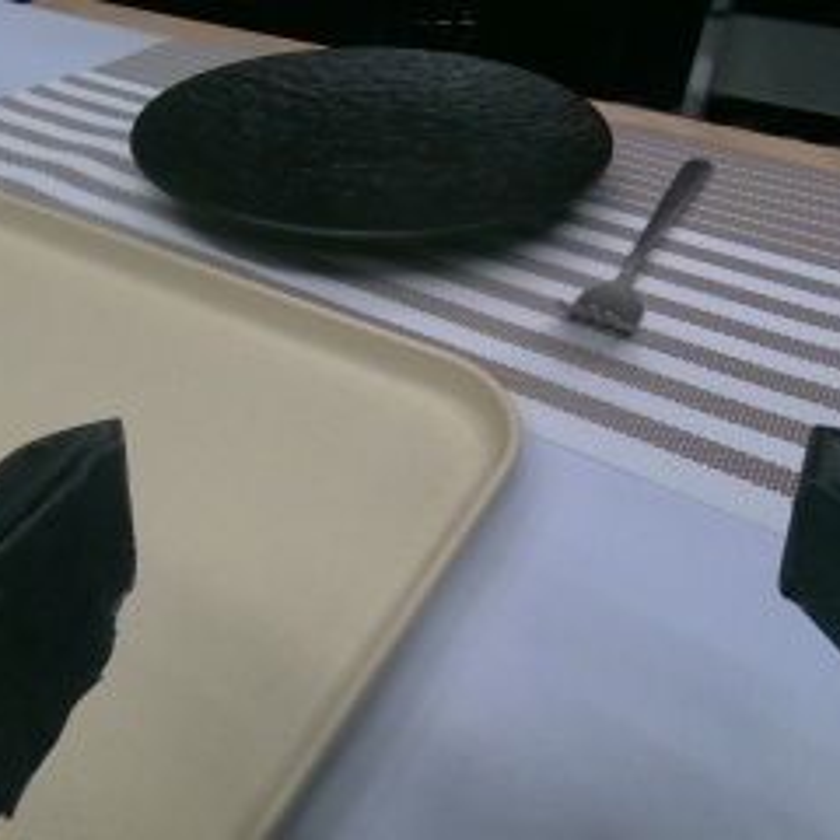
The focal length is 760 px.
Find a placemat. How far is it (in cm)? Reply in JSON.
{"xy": [771, 348], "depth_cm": 25.5}
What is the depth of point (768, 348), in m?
0.255
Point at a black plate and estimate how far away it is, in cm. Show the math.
Location: (358, 141)
Opposite edges: (131, 141), (610, 141)
Span in pixels = 610 - 131 = 479 px
Physical span: about 20.3 cm
Distance from the camera = focal length * physical span / span in pixels = 760 * 20.3 / 479 = 32.2 cm
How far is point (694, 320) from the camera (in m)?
0.267
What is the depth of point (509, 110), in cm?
37.1
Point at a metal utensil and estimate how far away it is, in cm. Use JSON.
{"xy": [610, 306], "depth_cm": 26.3}
